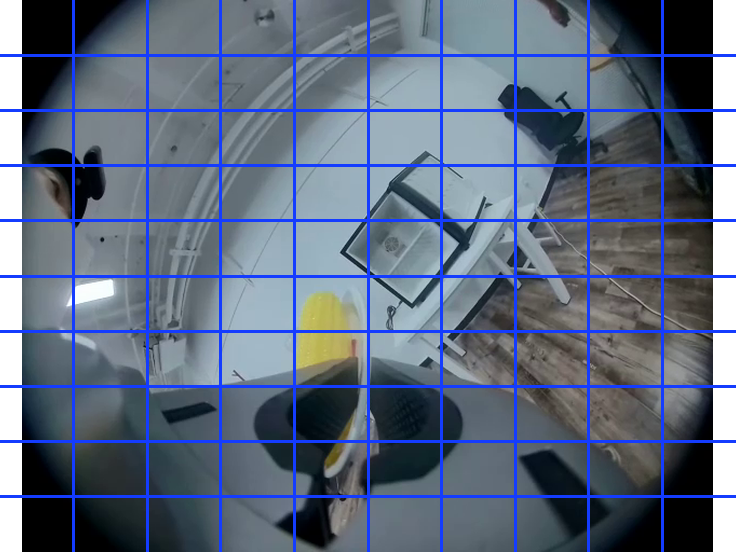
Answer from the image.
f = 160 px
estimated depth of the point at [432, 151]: 1.3 m
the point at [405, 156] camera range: 1.3 m
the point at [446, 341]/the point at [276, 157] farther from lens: the point at [276, 157]
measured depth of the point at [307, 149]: 1.4 m
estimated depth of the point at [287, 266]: 1.6 m
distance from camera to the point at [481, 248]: 0.6 m
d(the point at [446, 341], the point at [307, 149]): 2.3 m
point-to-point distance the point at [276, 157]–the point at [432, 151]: 1.7 m
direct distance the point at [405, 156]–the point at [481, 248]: 1.2 m
